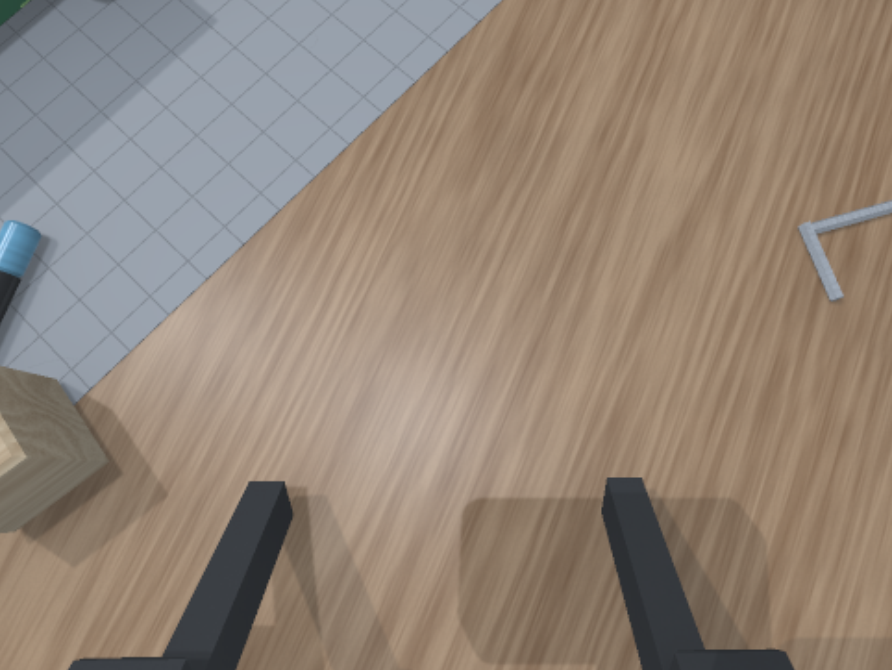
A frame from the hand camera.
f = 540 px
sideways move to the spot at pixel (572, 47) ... 39 mm right
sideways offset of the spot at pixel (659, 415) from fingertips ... 57 mm right
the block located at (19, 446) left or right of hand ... left
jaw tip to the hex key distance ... 145 mm
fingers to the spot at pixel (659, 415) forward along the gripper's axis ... 18 mm
